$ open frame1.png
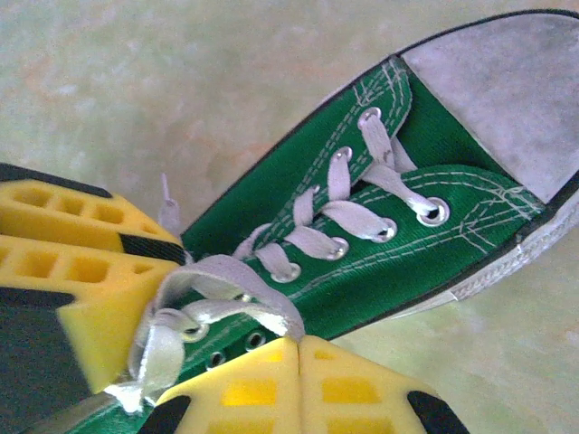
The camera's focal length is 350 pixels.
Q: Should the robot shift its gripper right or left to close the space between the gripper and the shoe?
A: right
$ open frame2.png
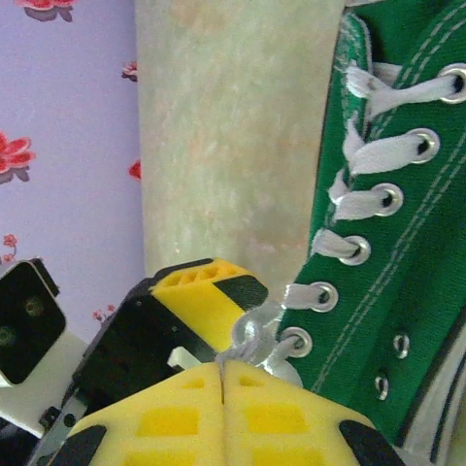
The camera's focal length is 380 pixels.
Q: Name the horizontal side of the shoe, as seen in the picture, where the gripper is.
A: left
